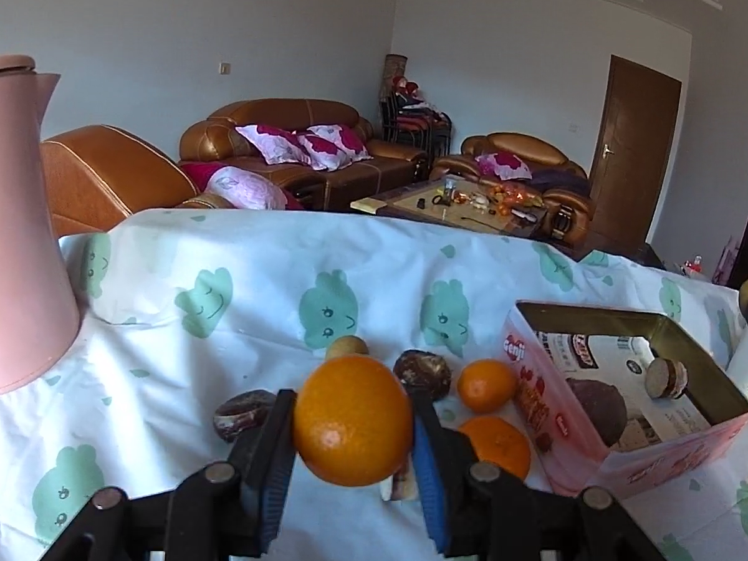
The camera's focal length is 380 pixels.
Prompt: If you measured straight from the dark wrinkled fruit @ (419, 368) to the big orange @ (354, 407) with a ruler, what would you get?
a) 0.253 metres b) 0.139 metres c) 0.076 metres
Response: b

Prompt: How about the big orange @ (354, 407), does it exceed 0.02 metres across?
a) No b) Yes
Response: b

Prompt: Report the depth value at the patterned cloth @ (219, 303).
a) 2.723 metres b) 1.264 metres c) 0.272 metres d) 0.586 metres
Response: c

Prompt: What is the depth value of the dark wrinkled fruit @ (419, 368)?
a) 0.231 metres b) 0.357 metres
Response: a

